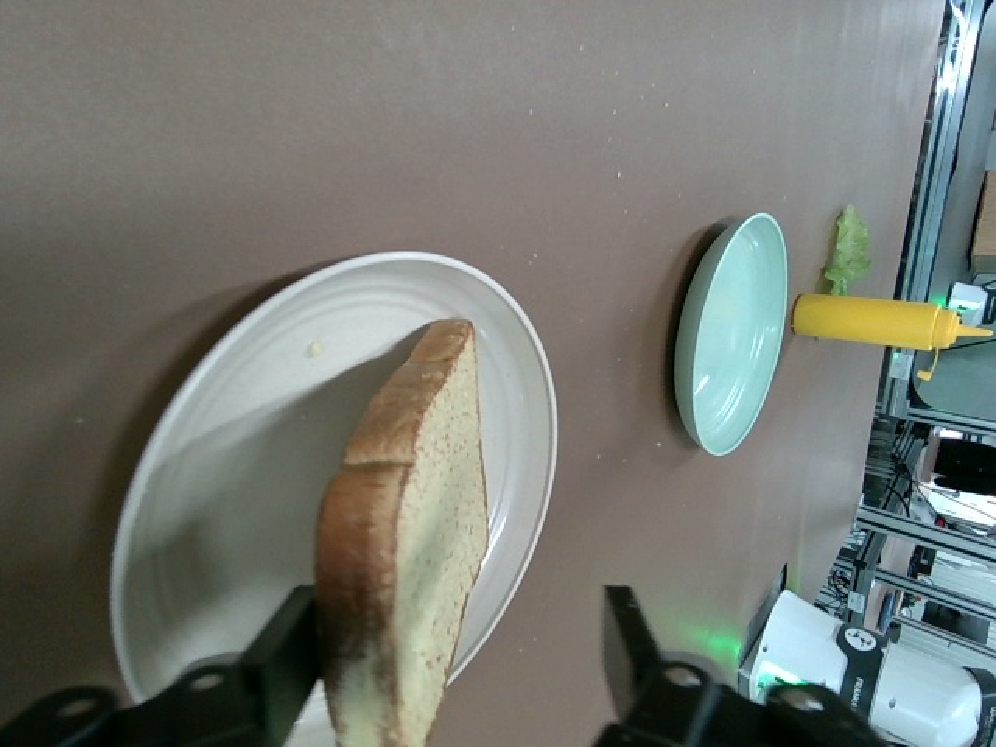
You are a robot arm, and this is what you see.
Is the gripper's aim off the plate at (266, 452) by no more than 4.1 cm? Nope
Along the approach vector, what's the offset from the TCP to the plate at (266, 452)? 5 cm or so.
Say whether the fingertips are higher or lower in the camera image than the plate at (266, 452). In the camera image, the fingertips appear lower than the plate at (266, 452).
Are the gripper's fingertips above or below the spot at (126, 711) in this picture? In the picture, the gripper's fingertips are above the spot at (126, 711).
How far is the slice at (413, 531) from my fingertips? 3 cm in a straight line.
